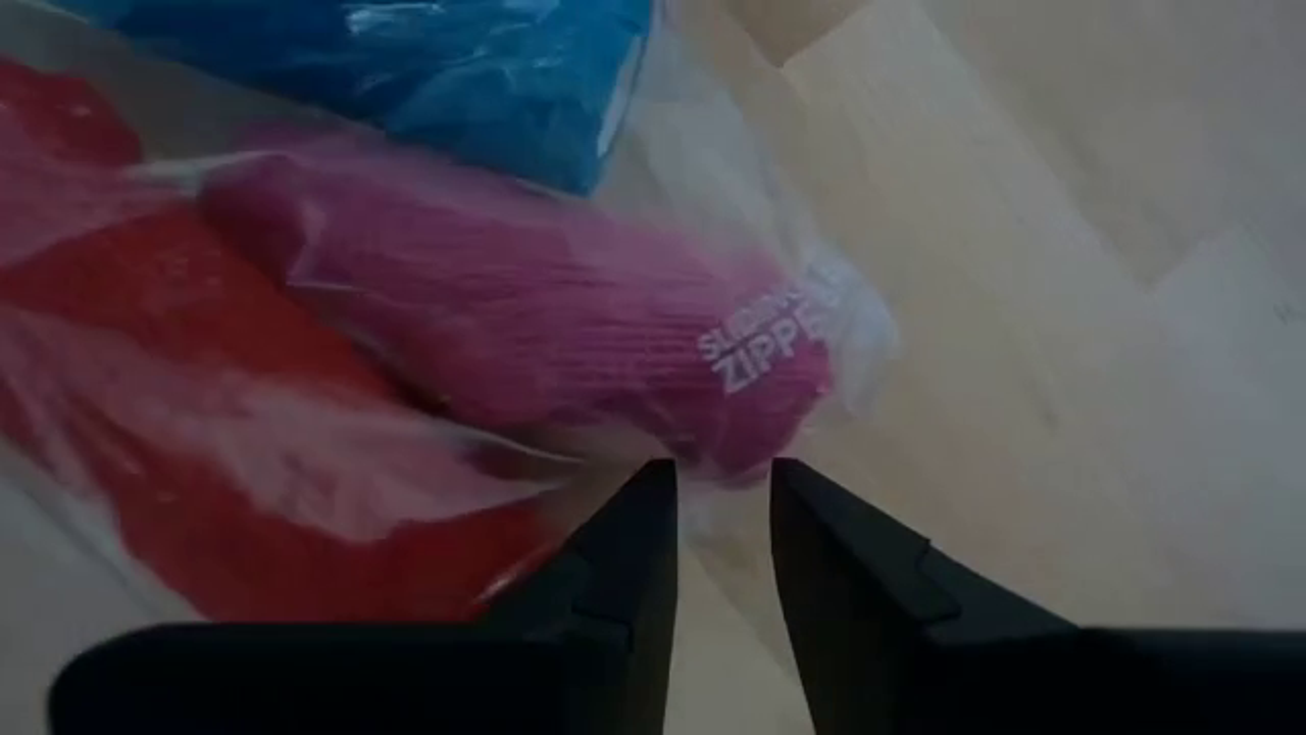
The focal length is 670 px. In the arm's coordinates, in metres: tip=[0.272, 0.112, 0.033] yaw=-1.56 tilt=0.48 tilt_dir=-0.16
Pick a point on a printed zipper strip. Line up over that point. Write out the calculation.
Printed zipper strip: at (766, 325)
Spot straight below the gripper: (692, 474)
Error right in the picture ≈ 0.006 m
Error up in the picture ≈ 0.026 m
Picture right, in the arm's axes = (cos(yaw), sin(yaw)) = (cos(-1.56), sin(-1.56)) = (0.011, -1.000)
Picture up, in the arm's axes = (-sin(yaw), cos(yaw)) = (1.000, 0.011)
Move = error right * picture right + error up * picture up = 0.006 * (0.011, -1.000) + 0.026 * (1.000, 0.011) = (0.026, -0.006) m
New position = tip + move = (0.272, 0.112) + (0.026, -0.006) = (0.298, 0.106) m
Length of the move = sqrt(0.026^2 + (-0.006)^2) = 0.027 m
Lined up to begin with (within 0.02 m)? 0.027 >= 0.02, so no
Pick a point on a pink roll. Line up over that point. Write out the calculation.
Pink roll: at (533, 307)
Spot straight below the gripper: (692, 474)
Error right in the picture ≈ -0.032 m
Error up in the picture ≈ 0.029 m
Picture right, in the arm's axes = (cos(yaw), sin(yaw)) = (cos(-1.56), sin(-1.56)) = (0.011, -1.000)
Picture up, in the arm's axes = (-sin(yaw), cos(yaw)) = (1.000, 0.011)
Move = error right * picture right + error up * picture up = -0.032 * (0.011, -1.000) + 0.029 * (1.000, 0.011) = (0.029, 0.032) m
New position = tip + move = (0.272, 0.112) + (0.029, 0.032) = (0.301, 0.144) m
Length of the move = sqrt(0.029^2 + 0.032^2) = 0.043 m
Lined up to begin with (within 0.02 m)? 0.043 >= 0.02, so no
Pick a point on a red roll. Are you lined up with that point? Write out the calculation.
Red roll: at (184, 470)
Spot straight below the gripper: (692, 474)
Error right in the picture ≈ -0.089 m
Error up in the picture ≈ 0.002 m
Picture right, in the arm's axes = (cos(yaw), sin(yaw)) = (cos(-1.56), sin(-1.56)) = (0.011, -1.000)
Picture up, in the arm's axes = (-sin(yaw), cos(yaw)) = (1.000, 0.011)
Move = error right * picture right + error up * picture up = -0.089 * (0.011, -1.000) + 0.002 * (1.000, 0.011) = (0.001, 0.089) m
New position = tip + move = (0.272, 0.112) + (0.001, 0.089) = (0.273, 0.201) m
Length of the move = sqrt(0.001^2 + 0.089^2) = 0.089 m
Lined up (within 0.02 m)? 0.089 >= 0.02, so no
